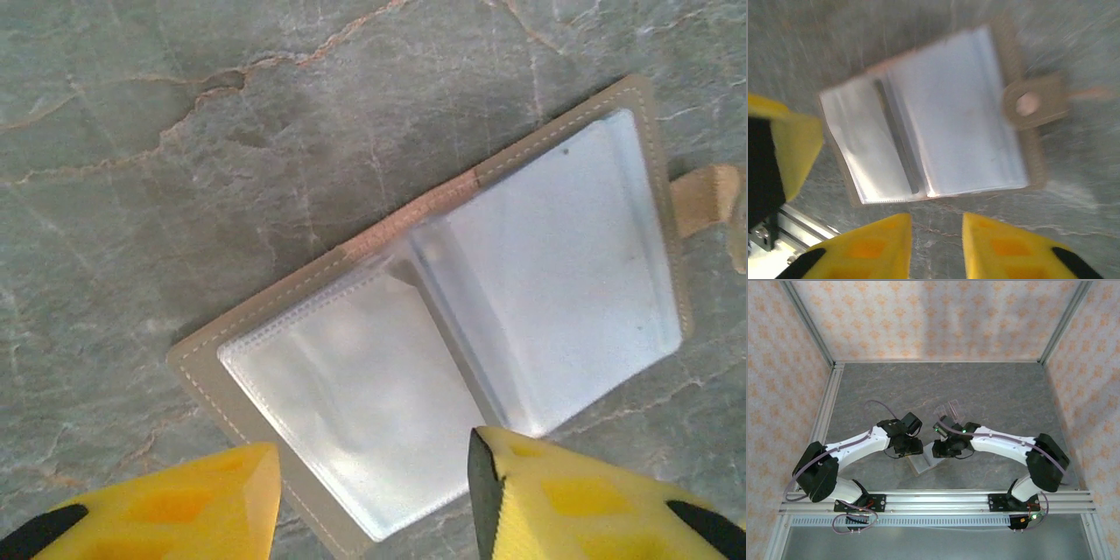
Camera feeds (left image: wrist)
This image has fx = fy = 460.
Looking at the image, how far left or right of the fingertips is the card holder near (467, 314) in millimetres? right: 30 millimeters
What's the along-axis gap between the gripper tips and the card holder near (467, 314) in millimetres? roughly 59 millimeters
